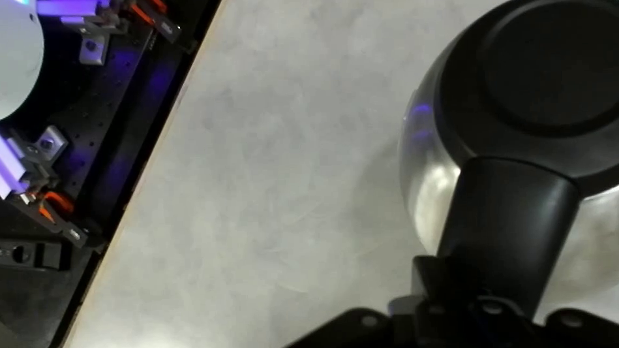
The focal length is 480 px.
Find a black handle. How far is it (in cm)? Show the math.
Location: (516, 200)
Edges: (450, 206), (559, 252)
Size in pixels = √((559 − 450)² + (252 − 206)²) = 118 px
Real size ≈ 4.1 cm
Distance from the camera = focal length × real size ÷ size in pixels = 480 × 4.1 ÷ 118 = 16.7 cm
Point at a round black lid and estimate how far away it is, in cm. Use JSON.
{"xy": [559, 86], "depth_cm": 17.1}
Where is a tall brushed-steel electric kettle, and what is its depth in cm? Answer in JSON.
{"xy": [553, 153], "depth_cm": 16.6}
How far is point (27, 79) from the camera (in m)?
0.517
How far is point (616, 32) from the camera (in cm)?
17.1
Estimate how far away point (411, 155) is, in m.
0.214
